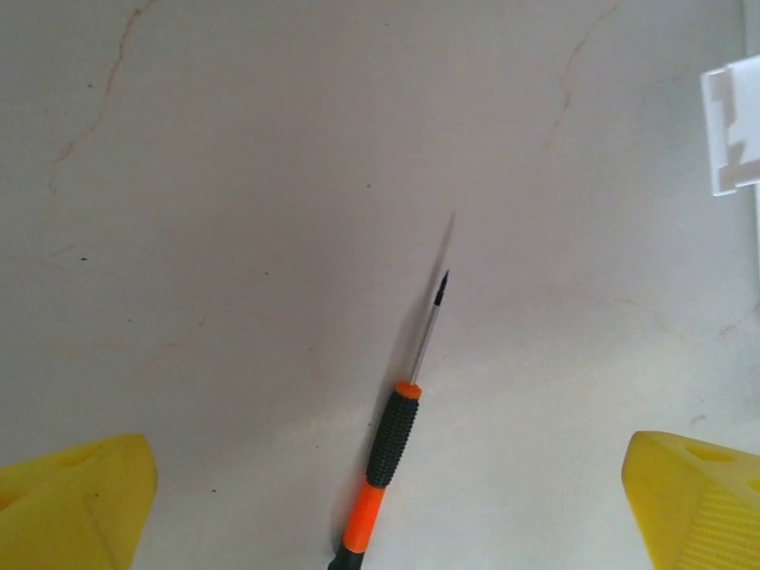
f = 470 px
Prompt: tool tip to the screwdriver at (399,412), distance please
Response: Looks like 10.0 cm.

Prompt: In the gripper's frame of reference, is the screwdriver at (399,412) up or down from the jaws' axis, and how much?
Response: You'd move 5.8 cm down.

